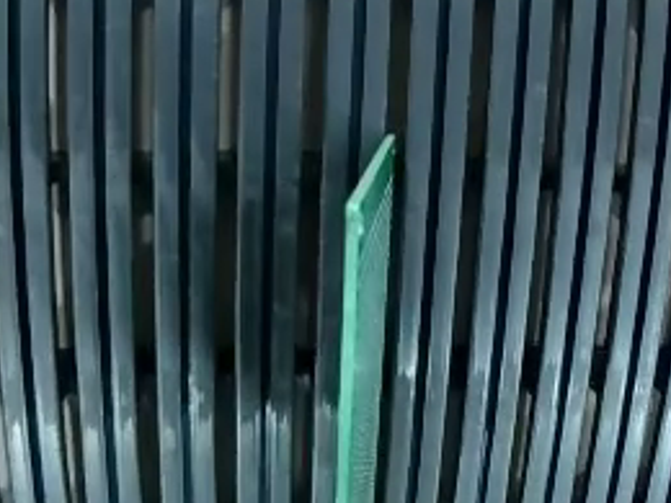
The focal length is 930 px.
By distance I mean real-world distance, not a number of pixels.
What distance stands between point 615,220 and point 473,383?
4.5cm

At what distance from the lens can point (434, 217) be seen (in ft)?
0.594

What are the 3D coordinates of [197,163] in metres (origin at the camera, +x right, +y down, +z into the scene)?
(-0.025, -0.016, 0.169)

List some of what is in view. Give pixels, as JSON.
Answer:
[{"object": "green BCB", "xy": [357, 354]}]

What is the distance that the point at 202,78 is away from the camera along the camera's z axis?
0.166 m

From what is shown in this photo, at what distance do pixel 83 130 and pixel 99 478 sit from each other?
7.1 cm

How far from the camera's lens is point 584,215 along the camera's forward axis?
0.609ft

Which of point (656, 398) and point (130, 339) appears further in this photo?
point (656, 398)

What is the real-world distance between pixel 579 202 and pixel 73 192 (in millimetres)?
99

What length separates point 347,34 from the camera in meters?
0.167

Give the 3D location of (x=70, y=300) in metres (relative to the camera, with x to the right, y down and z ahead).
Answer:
(-0.053, 0.009, 0.179)

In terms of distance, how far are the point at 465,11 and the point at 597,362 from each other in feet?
0.267

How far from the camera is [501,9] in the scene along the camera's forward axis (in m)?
0.170

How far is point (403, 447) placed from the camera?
0.189 m

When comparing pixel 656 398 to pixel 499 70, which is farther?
pixel 656 398

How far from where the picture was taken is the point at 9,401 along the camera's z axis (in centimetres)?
17.6

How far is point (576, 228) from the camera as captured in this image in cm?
18.2
